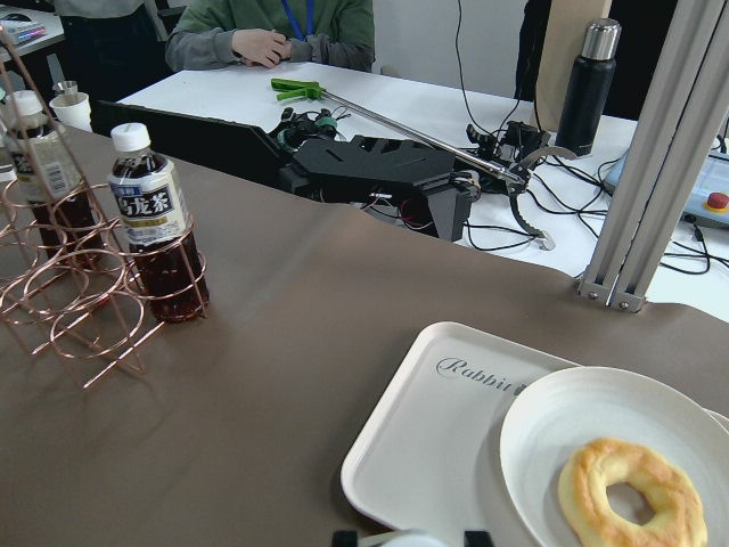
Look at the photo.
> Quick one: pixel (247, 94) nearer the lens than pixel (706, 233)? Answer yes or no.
no
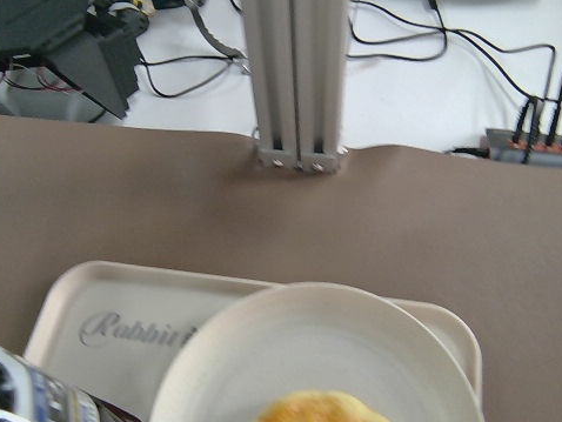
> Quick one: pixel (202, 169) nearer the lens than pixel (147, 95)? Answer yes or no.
yes
